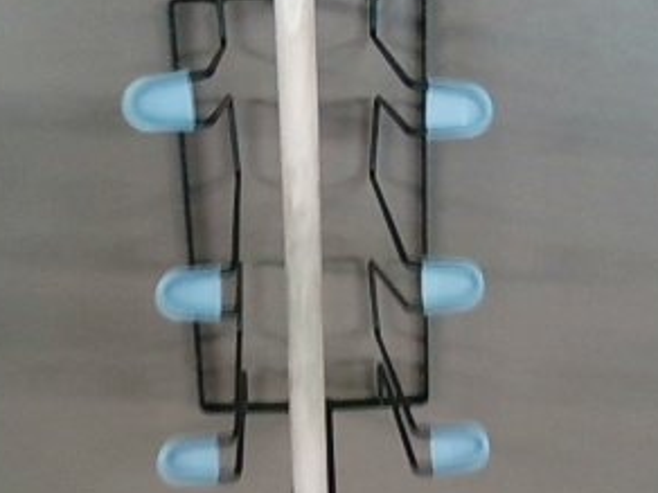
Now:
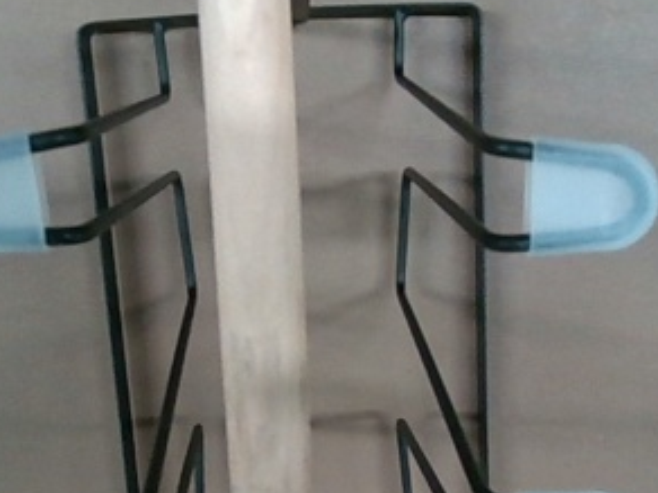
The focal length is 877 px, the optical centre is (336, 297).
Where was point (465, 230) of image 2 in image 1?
[414, 141]
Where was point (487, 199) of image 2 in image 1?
[427, 119]
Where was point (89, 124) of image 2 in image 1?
[174, 62]
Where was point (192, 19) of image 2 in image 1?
out of view
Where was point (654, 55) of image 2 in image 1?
[538, 27]
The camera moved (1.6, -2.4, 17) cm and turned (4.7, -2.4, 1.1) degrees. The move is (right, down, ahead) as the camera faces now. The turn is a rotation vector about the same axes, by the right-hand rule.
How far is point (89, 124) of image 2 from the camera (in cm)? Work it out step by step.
Match in image 1: (174, 62)
Lens distortion: small
With the camera's turn undone = (174, 62) rotated by (-4.7, 2.4, -1.1) degrees = (211, 142)
Shift in x = 211 − 89 = 122 px
Pixels from centre = 211 − 336 = -125 px
Depth = (focal length × move right − pixels from centre × move ahead) / shift = (877 × 1.6 − (-125) × 17) / 122 = (1403.2 − (-2125)) / 122 = 3528.2 / 122 = 28.9 cm
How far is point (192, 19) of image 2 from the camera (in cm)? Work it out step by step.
Match in image 1: out of view, so can't triangulate
Depth by eye ≈ 28.7 cm
